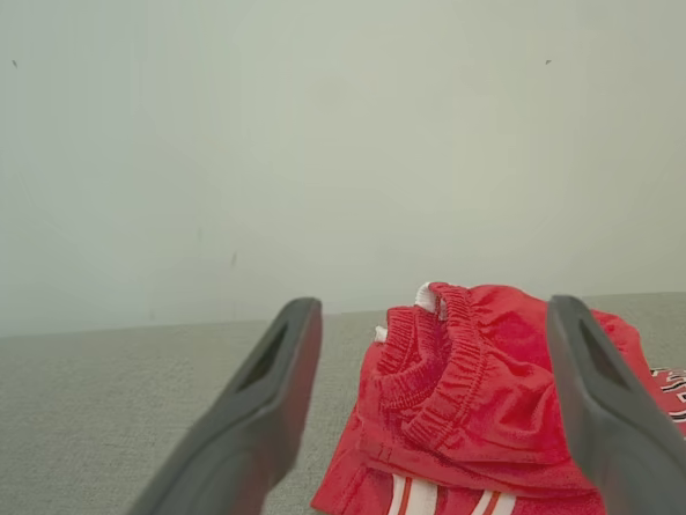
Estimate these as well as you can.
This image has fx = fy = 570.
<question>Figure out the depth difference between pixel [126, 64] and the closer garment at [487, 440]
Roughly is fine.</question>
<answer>0.39 m</answer>
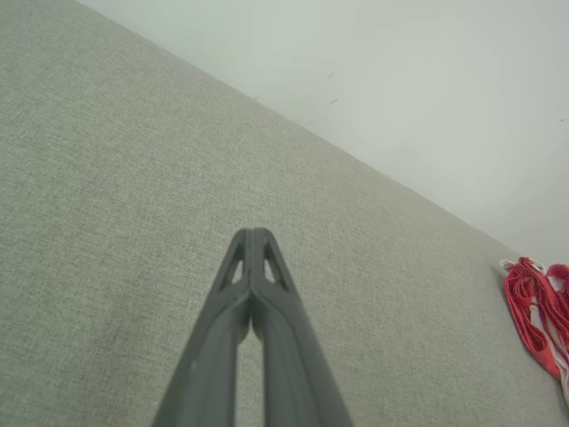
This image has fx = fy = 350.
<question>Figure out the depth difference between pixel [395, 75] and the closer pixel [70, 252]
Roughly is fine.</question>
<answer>0.42 m</answer>
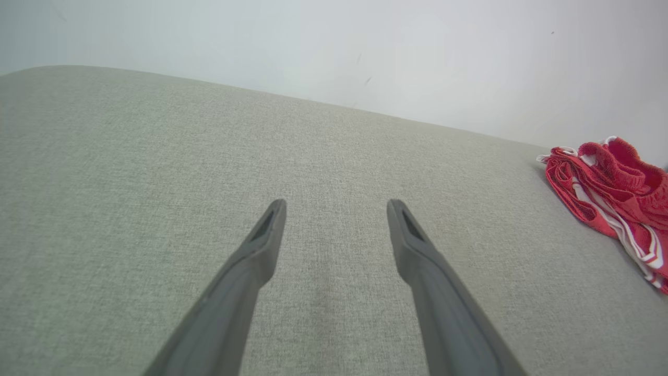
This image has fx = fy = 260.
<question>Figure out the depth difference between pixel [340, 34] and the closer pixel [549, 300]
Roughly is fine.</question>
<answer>0.29 m</answer>
